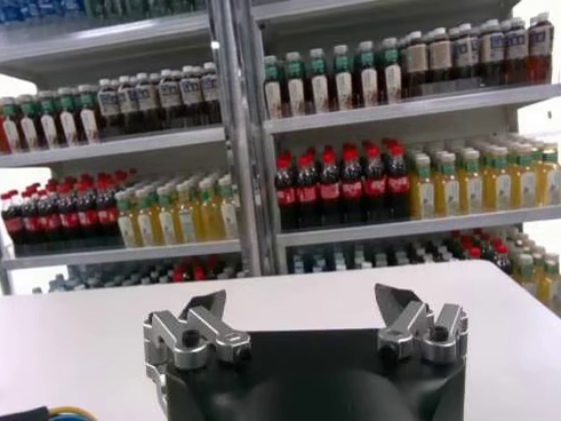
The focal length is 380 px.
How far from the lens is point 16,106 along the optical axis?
1.310 meters

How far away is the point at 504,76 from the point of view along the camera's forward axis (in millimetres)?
1087

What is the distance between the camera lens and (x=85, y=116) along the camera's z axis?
126.9cm

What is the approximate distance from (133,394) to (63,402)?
7.8 cm

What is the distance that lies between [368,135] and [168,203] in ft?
2.525

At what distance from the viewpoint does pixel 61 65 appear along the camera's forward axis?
4.759ft

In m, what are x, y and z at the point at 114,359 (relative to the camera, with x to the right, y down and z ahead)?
(-0.211, 0.190, 0.486)

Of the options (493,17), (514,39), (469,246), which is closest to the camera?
(514,39)

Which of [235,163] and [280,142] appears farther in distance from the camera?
[280,142]

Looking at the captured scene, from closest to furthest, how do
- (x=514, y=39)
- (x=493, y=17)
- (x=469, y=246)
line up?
(x=514, y=39)
(x=469, y=246)
(x=493, y=17)

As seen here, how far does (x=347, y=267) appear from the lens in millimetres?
1266

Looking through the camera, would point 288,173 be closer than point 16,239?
Yes

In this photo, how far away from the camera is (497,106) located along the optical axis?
1370 mm

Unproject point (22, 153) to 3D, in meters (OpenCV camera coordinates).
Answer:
(-0.880, -0.193, 1.316)

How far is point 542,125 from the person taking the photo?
54.26 inches

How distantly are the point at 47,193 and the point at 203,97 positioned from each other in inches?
26.04

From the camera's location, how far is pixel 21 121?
1316mm

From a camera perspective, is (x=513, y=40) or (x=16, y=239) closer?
(x=513, y=40)

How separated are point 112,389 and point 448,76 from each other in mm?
1143

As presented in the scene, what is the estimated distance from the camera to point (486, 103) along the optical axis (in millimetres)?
1060

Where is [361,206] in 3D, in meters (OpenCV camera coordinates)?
(0.255, -0.012, 1.181)

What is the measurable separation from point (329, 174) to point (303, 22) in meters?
0.505

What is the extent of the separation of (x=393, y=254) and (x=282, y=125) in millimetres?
586
